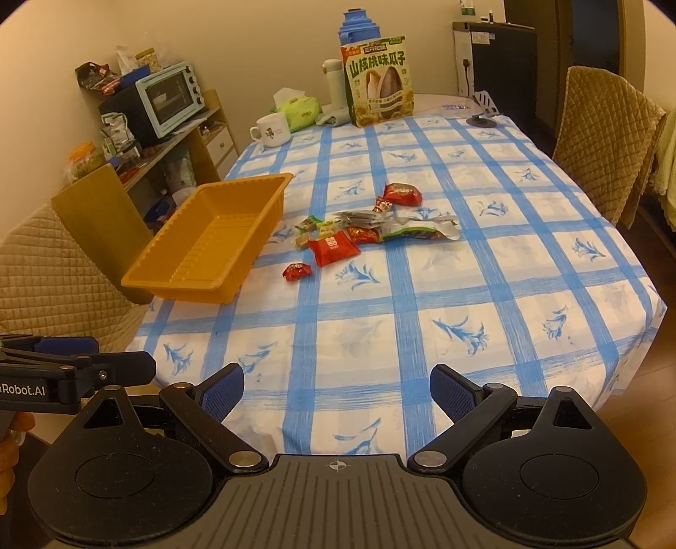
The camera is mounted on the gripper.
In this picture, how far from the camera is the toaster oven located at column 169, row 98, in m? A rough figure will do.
The depth is 1.11 m.
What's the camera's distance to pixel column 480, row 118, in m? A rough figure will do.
It's 0.74 m away.
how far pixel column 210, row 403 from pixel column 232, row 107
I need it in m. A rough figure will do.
Roughly 1.74 m.
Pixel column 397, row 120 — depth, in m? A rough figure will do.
Depth: 0.79 m.
